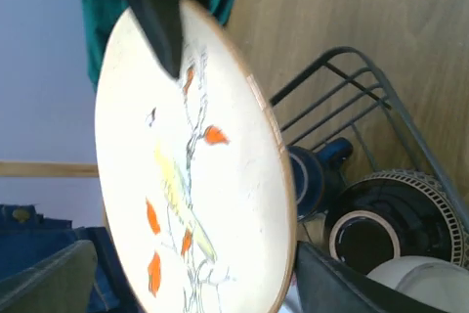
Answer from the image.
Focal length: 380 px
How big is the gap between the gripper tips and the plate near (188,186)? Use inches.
The distance from the fingertips to the plate near (188,186) is 2.9 inches.
